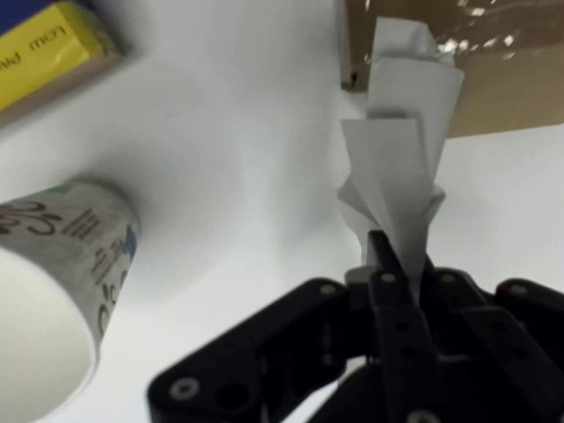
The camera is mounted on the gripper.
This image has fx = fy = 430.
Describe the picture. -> A black gripper holds a folded white paper-like item above a white surface, with a printed cup, a yellow and blue box, and a brown cardboard box with shiny tape nearby.
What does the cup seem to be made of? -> The cup seems to be made of paper.
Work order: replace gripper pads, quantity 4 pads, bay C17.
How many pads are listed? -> The work order lists 4 pads.
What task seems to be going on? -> Picking up or moving a folded white sheet
Please compute the straight-line distance between the white folded cloth at (394,165) and the spot at (339,377). Reply in plain English. -> It's about 7.4 cm.
is the spot at (296,138) more distant from the lens than the spot at (427,81) -> yes
Estimate how far from the lens the white folded cloth at (394,165) is. Reply in plain English. -> It's 15.1 cm away.
Depth of the spot at (133,315) from the viewer? Reply in plain English. -> Approximately 29.2 cm.
